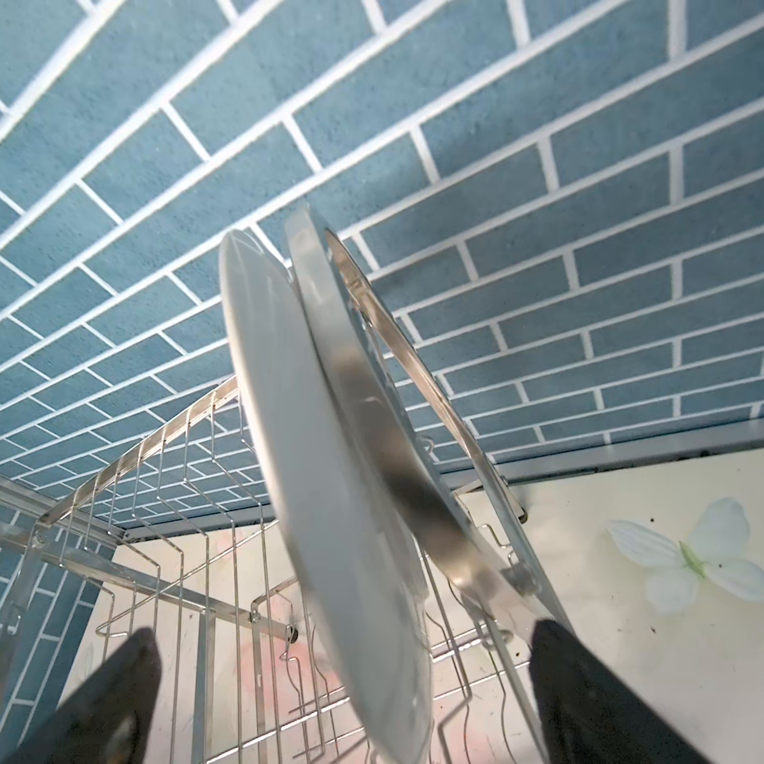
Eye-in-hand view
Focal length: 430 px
* **fingertip centering move for the white plate at (369,614):** right: 7 millimetres, up: 9 millimetres
